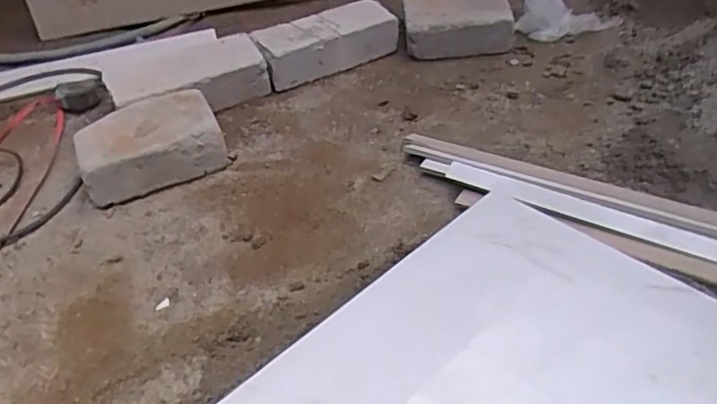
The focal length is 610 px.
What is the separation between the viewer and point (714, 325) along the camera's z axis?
23.49 inches

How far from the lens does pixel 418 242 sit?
763 millimetres

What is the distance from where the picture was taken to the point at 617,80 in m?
1.09

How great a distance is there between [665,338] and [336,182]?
492mm

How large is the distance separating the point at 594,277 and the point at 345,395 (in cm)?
29.7

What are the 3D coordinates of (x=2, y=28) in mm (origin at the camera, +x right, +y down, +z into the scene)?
(-835, -407, 1457)

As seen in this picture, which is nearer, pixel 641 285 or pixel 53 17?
pixel 641 285

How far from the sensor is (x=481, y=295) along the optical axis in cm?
65.0

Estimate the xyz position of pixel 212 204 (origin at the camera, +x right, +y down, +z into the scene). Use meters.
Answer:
(-0.217, 0.003, 0.924)

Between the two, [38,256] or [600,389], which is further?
[38,256]

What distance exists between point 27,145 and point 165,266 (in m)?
0.44

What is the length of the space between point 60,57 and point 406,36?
73.5 centimetres

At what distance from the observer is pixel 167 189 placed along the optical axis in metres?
0.94

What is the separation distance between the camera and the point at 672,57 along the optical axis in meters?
1.09

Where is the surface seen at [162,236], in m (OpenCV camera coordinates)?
(-0.273, 0.047, 0.868)

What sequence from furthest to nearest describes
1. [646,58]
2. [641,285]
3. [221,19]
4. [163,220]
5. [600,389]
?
[221,19]
[646,58]
[163,220]
[641,285]
[600,389]

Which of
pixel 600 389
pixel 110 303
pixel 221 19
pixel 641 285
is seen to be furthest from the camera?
pixel 221 19

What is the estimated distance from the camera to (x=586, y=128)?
3.173 feet

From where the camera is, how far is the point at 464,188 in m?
0.84

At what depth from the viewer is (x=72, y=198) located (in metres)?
0.94

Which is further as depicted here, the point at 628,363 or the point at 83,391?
the point at 83,391

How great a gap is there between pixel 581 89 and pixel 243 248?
67.3 centimetres

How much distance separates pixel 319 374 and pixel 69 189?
0.58m
